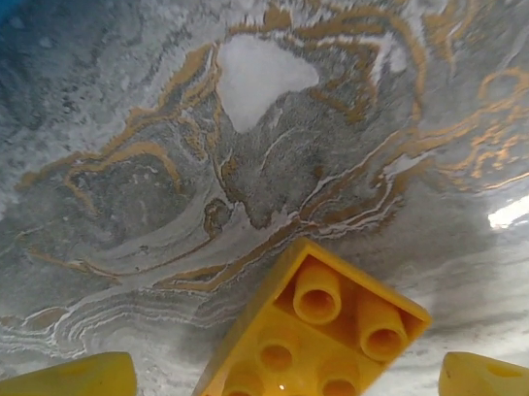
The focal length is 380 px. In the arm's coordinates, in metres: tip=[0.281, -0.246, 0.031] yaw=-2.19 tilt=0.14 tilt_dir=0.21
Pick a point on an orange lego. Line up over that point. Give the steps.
Orange lego: at (301, 361)
Where the gripper would land: (286, 373)
Error right in the image: about 0.004 m
Error up in the image: about 0.008 m
Image right, in the arm's axes = (cos(yaw), sin(yaw)) = (cos(-2.19), sin(-2.19)) = (-0.580, -0.814)
Image up, in the arm's axes = (-sin(yaw), cos(yaw)) = (0.814, -0.580)
Move = error right * image right + error up * image up = 0.004 * (-0.580, -0.814) + 0.008 * (0.814, -0.580) = (0.004, -0.008) m
Target = tip + move = (0.281, -0.246) + (0.004, -0.008) = (0.285, -0.254) m
Distance to move = sqrt(0.004^2 + (-0.008)^2) = 0.009 m
Lined up before moving (within 0.02 m)? 0.009 < 0.02, so yes
